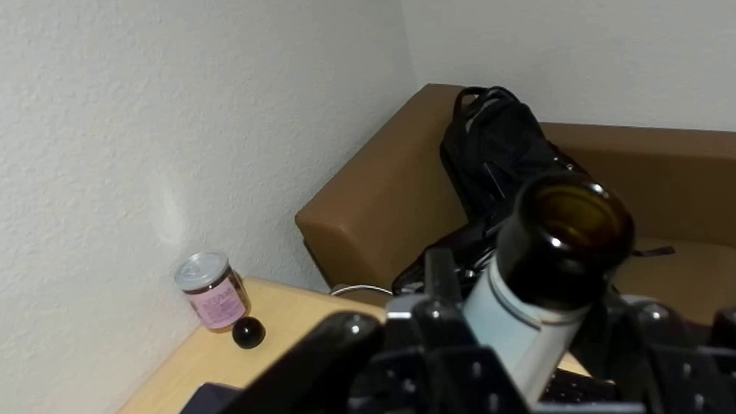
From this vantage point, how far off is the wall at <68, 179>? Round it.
It's 75 centimeters away.

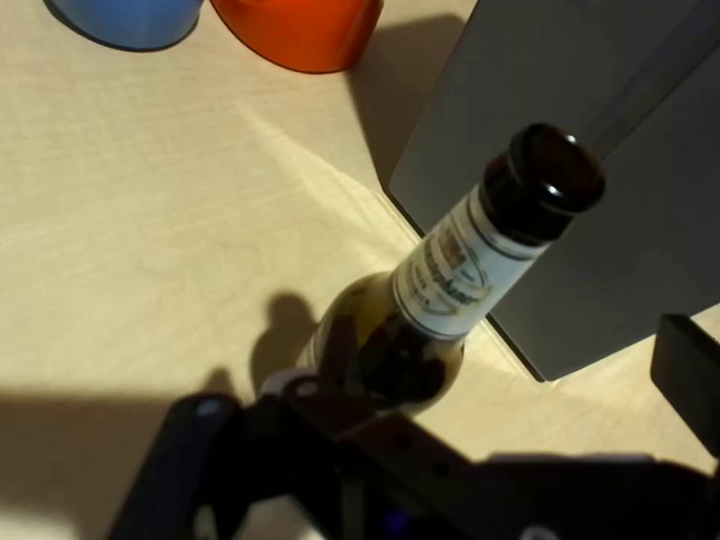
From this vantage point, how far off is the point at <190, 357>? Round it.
It's 31 centimeters away.

